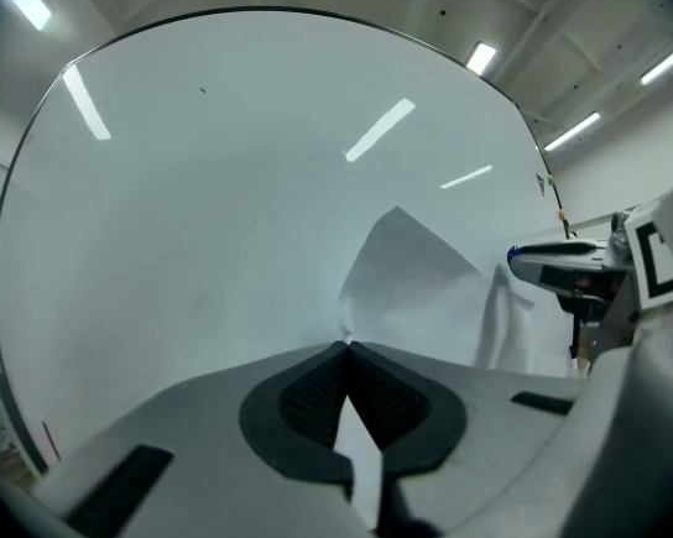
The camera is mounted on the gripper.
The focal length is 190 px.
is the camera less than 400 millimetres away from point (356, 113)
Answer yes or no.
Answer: yes
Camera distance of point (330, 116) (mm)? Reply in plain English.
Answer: Its depth is about 157 millimetres.
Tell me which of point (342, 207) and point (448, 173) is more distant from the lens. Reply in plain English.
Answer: Point (448, 173) is farther.
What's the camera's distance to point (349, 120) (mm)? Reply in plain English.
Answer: Its depth is about 160 millimetres.
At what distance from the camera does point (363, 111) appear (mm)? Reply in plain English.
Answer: Somewhere near 165 millimetres.
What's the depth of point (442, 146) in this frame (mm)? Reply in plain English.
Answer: The camera is 179 millimetres from point (442, 146).
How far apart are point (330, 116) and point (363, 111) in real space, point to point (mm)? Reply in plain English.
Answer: Best guess: 41 millimetres.
